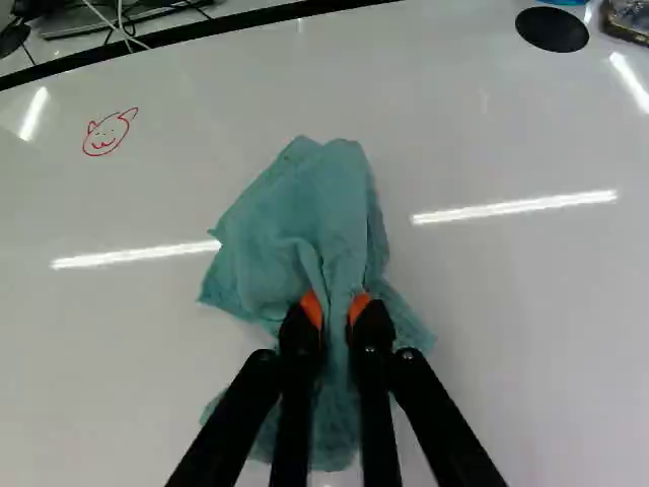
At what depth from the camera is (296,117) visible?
0.905 feet

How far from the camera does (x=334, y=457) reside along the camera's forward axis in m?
0.138

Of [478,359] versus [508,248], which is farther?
[508,248]

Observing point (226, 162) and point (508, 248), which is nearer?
point (508, 248)

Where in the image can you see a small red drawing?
[110,131]

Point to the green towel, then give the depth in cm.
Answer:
[304,218], 16.1 cm

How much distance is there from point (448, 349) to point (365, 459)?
0.135 m

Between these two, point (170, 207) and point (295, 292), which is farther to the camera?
point (170, 207)

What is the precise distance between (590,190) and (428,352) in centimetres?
22.0

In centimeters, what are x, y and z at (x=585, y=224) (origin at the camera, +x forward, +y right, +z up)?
(21.4, 22.8, 2.5)

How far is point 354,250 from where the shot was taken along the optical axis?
0.148 meters

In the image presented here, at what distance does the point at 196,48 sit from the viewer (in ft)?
1.072

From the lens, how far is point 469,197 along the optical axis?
230 mm

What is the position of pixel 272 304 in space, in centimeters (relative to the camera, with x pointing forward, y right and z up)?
(17.4, -4.4, -3.8)

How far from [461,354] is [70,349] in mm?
342

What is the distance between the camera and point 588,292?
0.196 m

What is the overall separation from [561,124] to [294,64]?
310mm

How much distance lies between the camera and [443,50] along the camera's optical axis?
291 mm

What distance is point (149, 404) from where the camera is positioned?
192 millimetres
